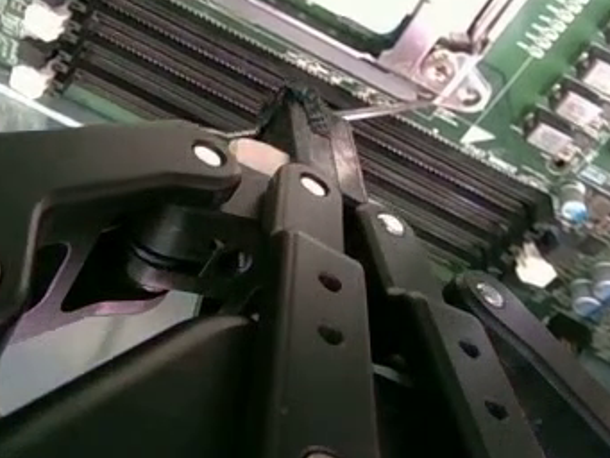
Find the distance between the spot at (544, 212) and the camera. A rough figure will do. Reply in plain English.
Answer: In this image, the depth of the spot at (544, 212) is roughly 200 millimeters.
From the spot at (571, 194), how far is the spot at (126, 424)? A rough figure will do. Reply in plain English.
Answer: From the spot at (571, 194) to the spot at (126, 424) it is 162 millimeters.
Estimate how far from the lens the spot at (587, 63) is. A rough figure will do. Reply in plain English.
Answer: From the lens, the spot at (587, 63) is about 173 millimeters away.
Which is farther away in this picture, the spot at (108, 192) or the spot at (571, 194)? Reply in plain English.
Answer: Between the spot at (108, 192) and the spot at (571, 194), the more distant from the lens is the spot at (571, 194).
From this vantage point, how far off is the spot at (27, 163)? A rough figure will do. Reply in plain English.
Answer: The estimated depth of the spot at (27, 163) from the camera is 87 millimeters.
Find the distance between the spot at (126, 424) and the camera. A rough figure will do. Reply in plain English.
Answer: Relative to the camera, the spot at (126, 424) sits at a depth of 68 millimeters.
